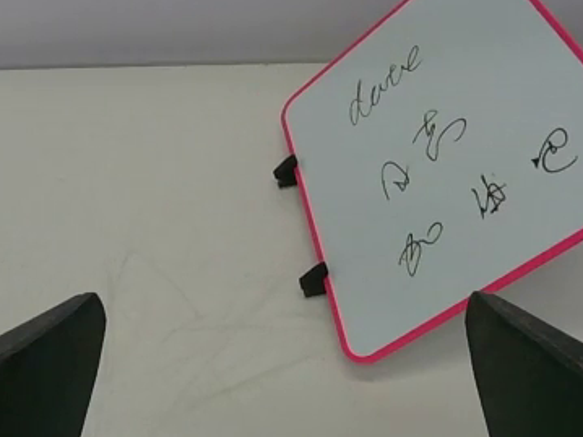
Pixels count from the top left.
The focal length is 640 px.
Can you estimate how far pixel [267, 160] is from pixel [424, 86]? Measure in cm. About 21.0 centimetres
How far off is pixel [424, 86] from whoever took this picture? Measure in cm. About 58.4 centimetres
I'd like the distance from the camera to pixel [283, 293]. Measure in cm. About 59.7 centimetres
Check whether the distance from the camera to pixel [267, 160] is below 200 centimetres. Yes
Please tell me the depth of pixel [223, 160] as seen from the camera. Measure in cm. About 72.8 centimetres
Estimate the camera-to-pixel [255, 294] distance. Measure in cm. About 59.9 centimetres
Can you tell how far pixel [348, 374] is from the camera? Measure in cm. About 53.5 centimetres
